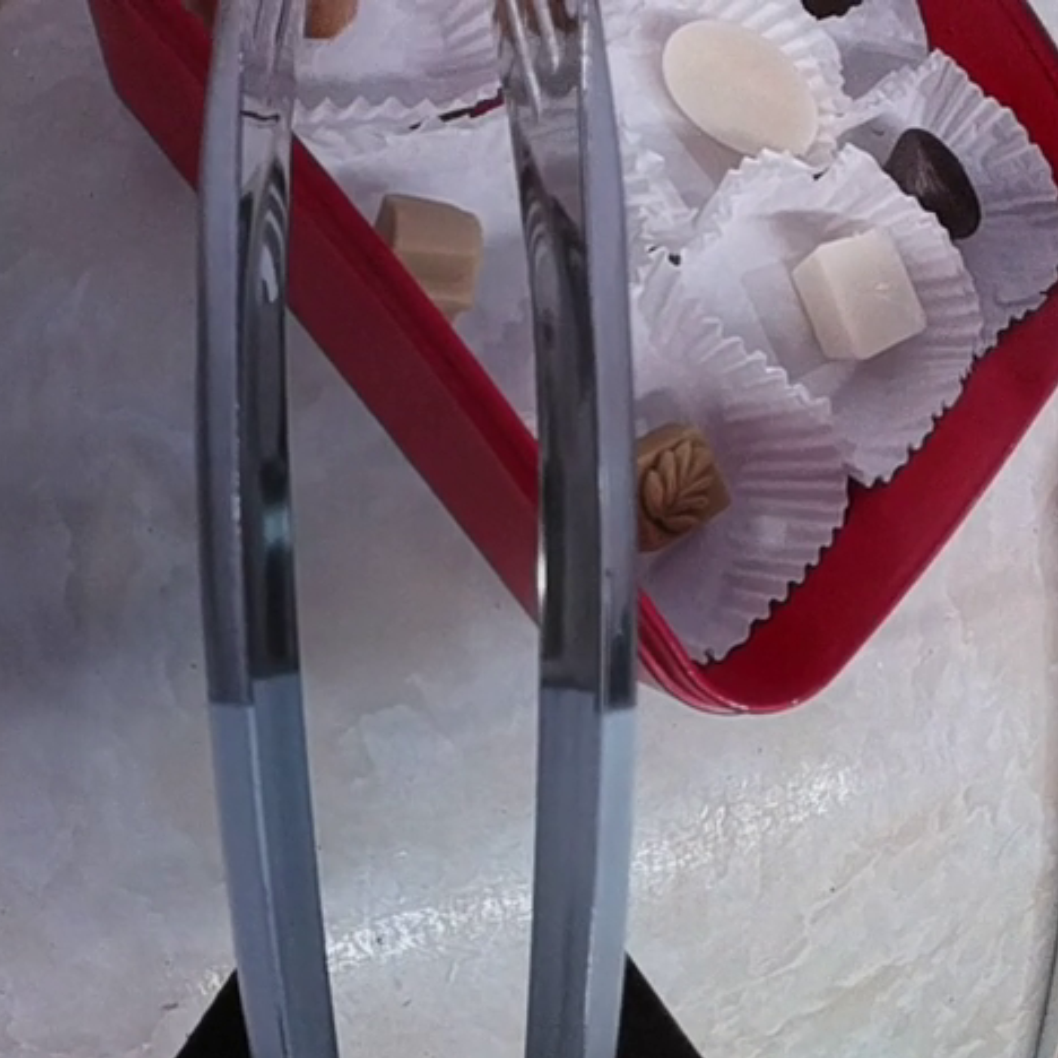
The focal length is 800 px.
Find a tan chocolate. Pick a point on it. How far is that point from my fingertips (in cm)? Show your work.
Where the fingertips would meet: pixel (432, 939), depth ≈ 9.4 cm
Tan chocolate: pixel (683, 496), depth ≈ 15.0 cm
Ahead = object depth - fingertip depth = 15.0 - 9.4 = 5.6 cm
Right of the fingertips ≈ 4.9 cm
Down from the fingertips ≈ -6.0 cm
Distance = sqrt(ahead^2 + right^2 + down^2) = sqrt(5.6^2 + 4.9^2 + (-6.0)^2) = 9.6 cm
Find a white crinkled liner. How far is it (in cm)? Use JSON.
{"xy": [774, 213], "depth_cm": 15.9}
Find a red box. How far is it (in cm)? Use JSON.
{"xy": [387, 340], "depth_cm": 11.1}
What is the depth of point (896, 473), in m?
0.147
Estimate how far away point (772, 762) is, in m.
0.178
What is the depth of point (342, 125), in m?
0.129
